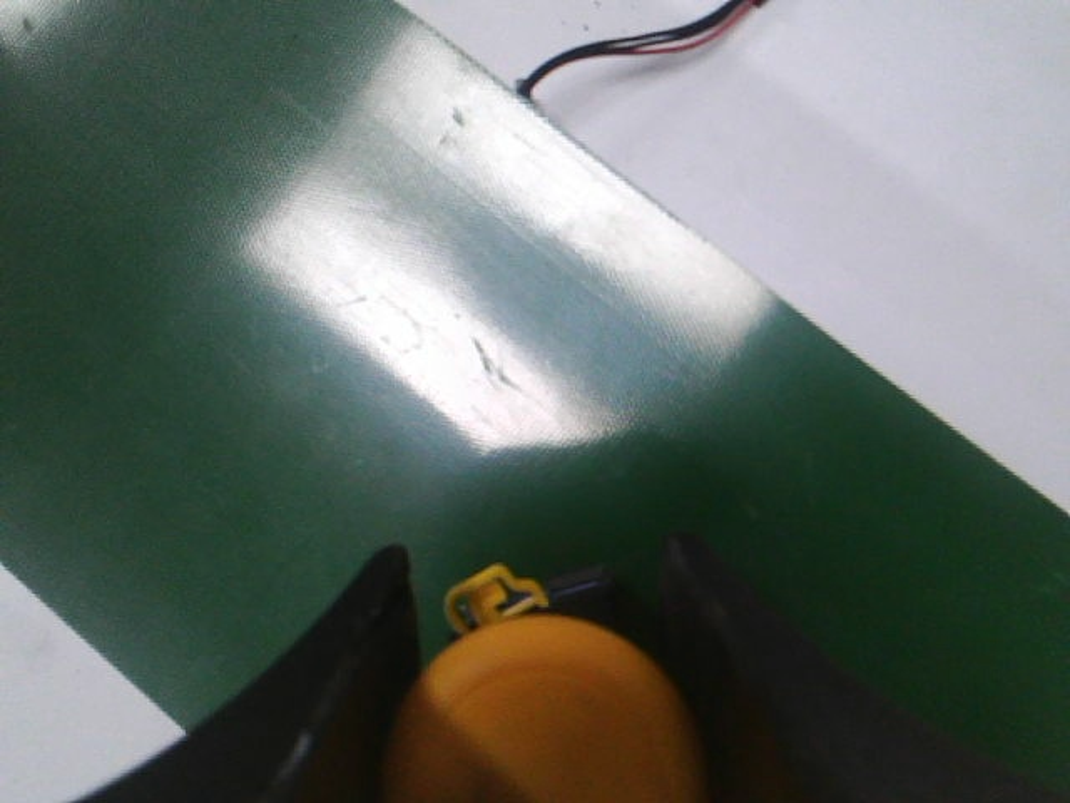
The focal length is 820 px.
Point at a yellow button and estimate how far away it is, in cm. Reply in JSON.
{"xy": [540, 710], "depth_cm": 9.2}
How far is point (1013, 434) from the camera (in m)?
0.235
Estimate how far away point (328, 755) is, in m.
0.071
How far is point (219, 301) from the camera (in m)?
0.179
